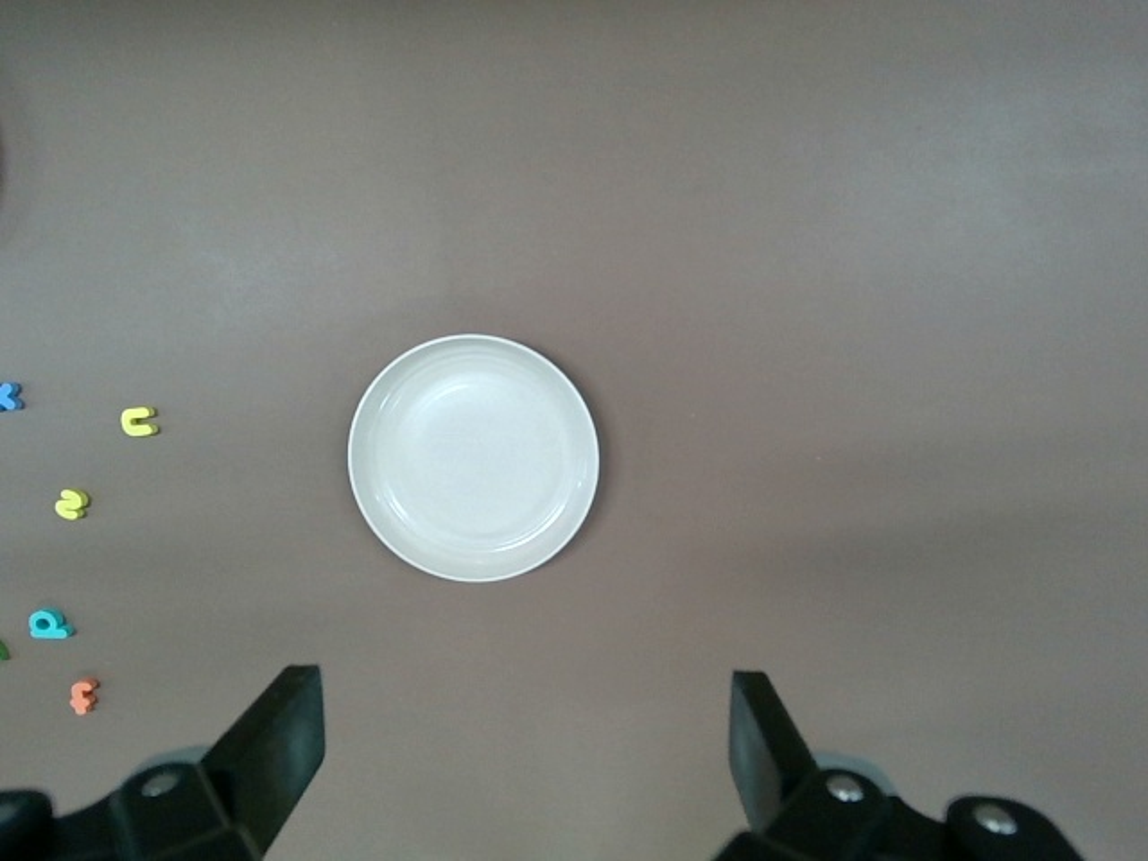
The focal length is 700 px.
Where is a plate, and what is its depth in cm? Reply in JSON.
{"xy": [472, 449], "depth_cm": 56.7}
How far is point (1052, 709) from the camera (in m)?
0.593
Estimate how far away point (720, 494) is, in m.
0.573
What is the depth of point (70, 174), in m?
0.548
